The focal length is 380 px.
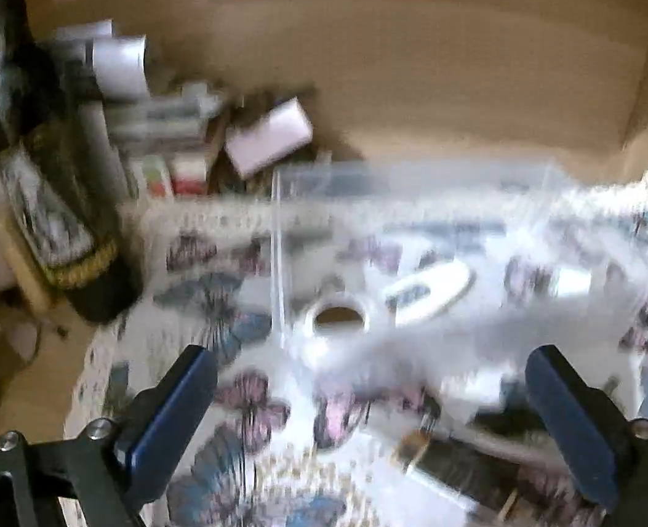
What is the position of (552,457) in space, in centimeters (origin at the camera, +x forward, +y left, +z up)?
(18.1, -13.6, -12.4)

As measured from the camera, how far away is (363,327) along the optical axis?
0.222m

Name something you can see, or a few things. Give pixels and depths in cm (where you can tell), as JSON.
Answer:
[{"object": "clear plastic box", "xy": [421, 189]}, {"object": "dark wine bottle", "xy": [40, 152]}, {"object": "butterfly-print cloth", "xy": [261, 491], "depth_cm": 18.1}, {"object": "small white block", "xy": [569, 282], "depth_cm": 23.9}]

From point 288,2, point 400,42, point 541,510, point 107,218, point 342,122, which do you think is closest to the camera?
point 541,510

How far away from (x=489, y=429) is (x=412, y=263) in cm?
15.4

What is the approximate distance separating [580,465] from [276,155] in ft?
0.996

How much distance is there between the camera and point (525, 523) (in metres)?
0.153

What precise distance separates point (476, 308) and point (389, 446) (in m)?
0.130

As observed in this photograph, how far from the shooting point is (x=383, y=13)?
11.72 inches

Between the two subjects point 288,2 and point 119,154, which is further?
point 288,2

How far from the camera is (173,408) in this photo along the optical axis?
0.083m

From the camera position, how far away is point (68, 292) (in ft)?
0.796

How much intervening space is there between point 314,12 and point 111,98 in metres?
0.196

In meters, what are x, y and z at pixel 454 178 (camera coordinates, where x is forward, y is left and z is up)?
(0.313, -0.114, 0.075)

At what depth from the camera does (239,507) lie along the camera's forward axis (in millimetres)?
173

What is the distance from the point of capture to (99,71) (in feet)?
0.672

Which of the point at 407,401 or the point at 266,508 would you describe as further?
the point at 407,401

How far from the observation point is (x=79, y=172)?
0.207 m
